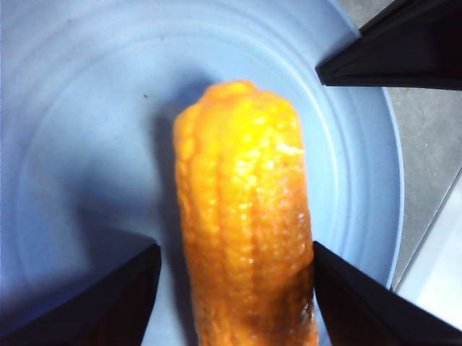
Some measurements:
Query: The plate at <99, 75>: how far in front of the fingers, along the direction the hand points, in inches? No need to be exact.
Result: Roughly 1 inch
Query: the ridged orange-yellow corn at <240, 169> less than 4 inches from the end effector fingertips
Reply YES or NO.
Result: YES
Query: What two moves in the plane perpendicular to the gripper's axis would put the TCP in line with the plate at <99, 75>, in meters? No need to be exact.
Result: Left 0.05 meters, up 0.06 meters
